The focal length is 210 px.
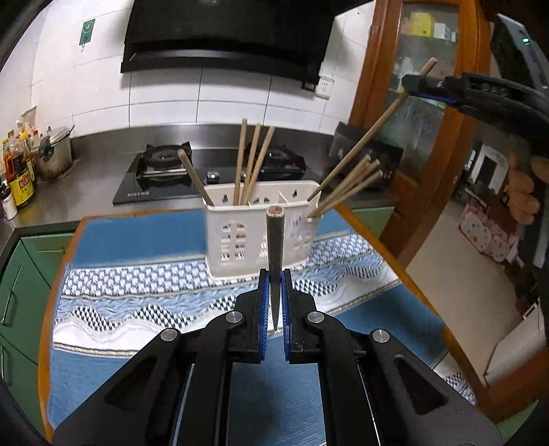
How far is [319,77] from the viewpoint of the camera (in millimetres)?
846

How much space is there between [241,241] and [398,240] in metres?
0.923

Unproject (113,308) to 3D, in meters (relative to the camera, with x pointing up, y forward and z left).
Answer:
(-0.134, 0.235, 0.255)

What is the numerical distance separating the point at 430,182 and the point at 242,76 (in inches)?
37.90

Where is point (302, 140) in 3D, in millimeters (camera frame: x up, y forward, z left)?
(441, 1082, -139)

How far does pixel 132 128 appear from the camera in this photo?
0.713 meters

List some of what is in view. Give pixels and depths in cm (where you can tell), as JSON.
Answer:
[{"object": "round wooden table", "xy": [49, 314]}, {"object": "white slotted utensil holder", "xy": [247, 233], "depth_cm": 29.6}, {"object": "blue patterned cloth", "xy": [137, 285], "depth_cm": 28.4}, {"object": "chopstick", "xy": [275, 240]}]

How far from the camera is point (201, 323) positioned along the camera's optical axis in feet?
0.868

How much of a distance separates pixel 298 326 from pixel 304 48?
3.401 feet

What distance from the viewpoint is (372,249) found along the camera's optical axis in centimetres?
46.6

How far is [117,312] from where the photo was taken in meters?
0.233

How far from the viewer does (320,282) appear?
0.367 meters

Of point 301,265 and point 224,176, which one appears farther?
point 224,176

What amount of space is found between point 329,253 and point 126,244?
426 millimetres

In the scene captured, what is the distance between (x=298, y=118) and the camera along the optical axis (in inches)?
40.07

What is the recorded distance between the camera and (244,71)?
0.724m

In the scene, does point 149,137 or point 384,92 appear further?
point 384,92

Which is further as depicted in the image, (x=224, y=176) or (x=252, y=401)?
(x=224, y=176)
